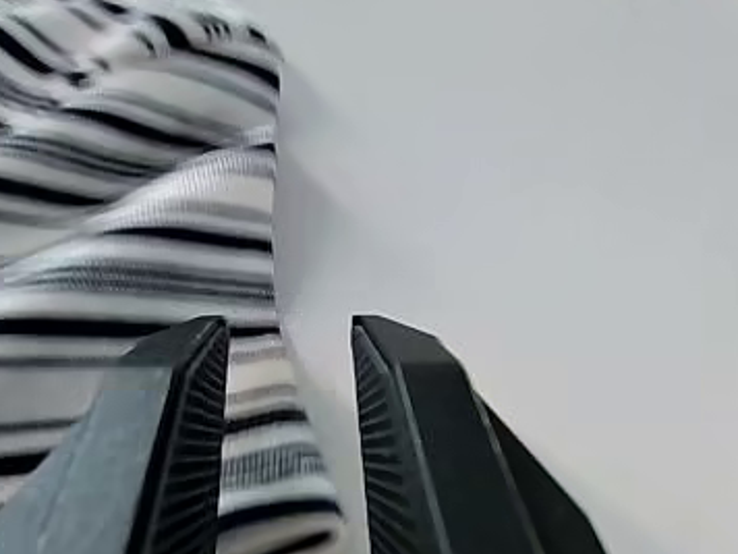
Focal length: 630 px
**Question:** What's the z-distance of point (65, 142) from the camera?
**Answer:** about 0.125 metres

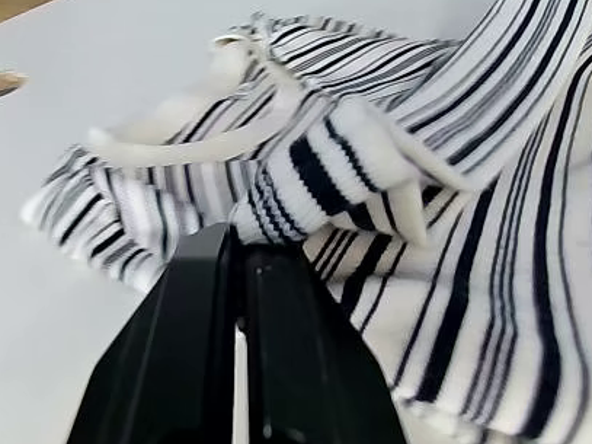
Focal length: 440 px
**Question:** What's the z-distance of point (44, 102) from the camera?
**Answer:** about 0.289 metres

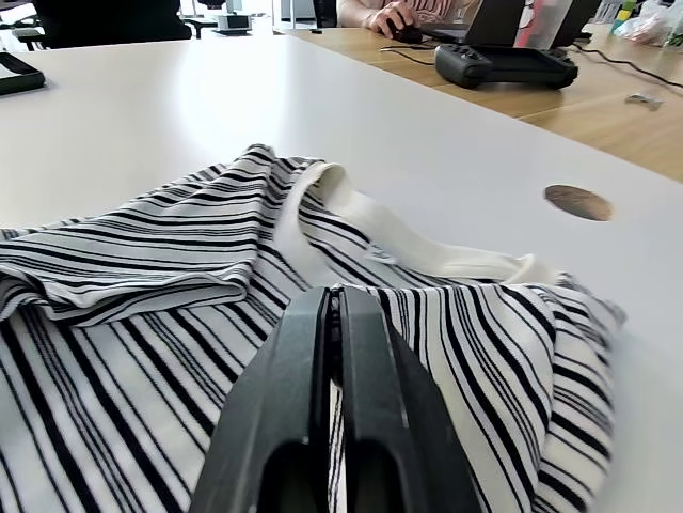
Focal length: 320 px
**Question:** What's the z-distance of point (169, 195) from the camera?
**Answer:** about 0.200 metres

